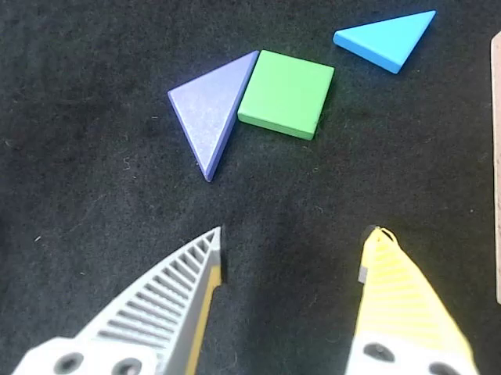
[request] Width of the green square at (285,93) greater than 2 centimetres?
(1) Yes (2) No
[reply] 1
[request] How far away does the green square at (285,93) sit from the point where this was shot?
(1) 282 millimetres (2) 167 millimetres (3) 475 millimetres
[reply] 2
